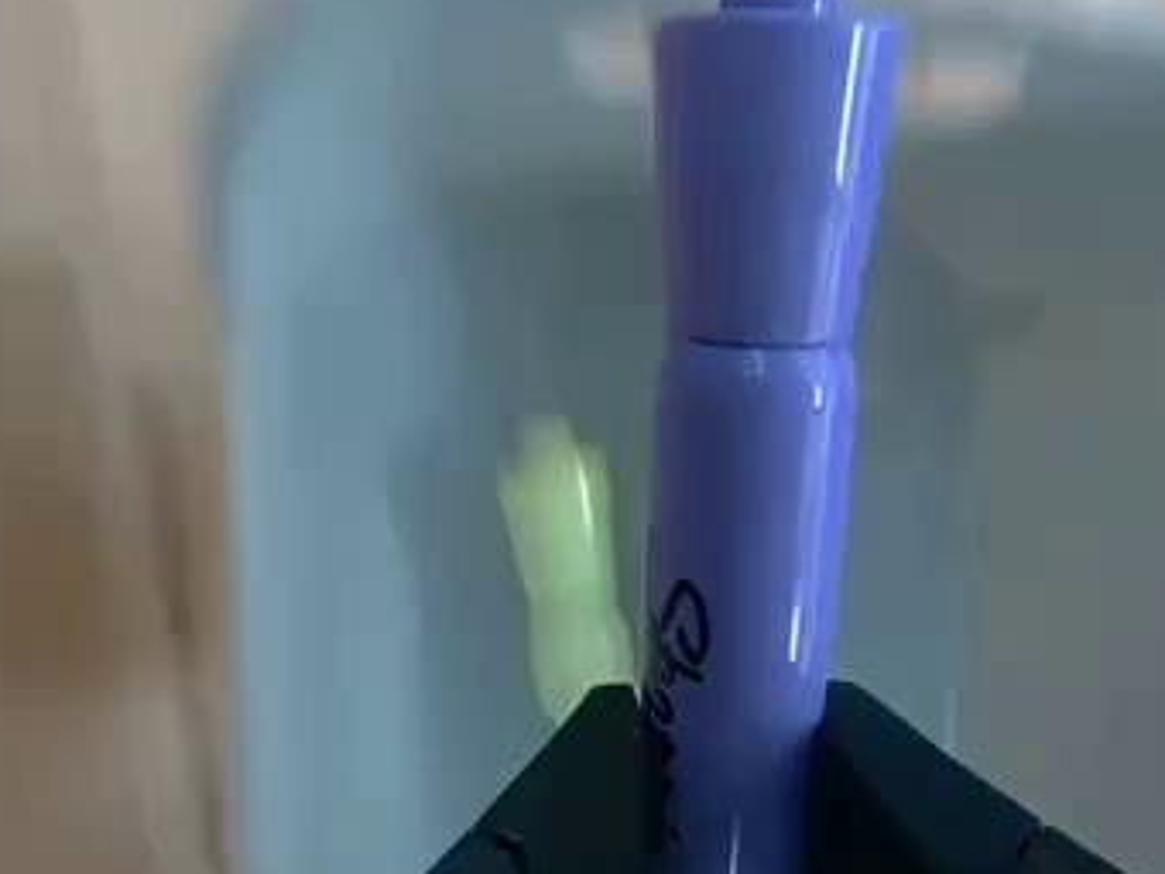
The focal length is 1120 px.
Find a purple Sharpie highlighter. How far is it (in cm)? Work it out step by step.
Pixel: (741, 406)
Endpoints: (648, 545), (840, 549)
Size in pixels = √((840 - 648)² + (549 - 545)²) = 192 px
Real size ≈ 1.6 cm
Distance from the camera = focal length · real size / size in pixels = 1120 · 1.6 / 192 = 9.3 cm
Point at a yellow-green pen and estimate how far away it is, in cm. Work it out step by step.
Pixel: (556, 519)
Endpoints: (518, 577), (616, 560)
Size in pixels = √((616 - 518)² + (577 - 560)²) = 99 px
Real size ≈ 1.6 cm
Distance from the camera = focal length · real size / size in pixels = 1120 · 1.6 / 99 = 18.1 cm
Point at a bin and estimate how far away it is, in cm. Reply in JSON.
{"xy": [1122, 539], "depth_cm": 17.4}
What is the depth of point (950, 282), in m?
0.20
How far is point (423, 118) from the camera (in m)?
0.18
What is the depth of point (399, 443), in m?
0.18
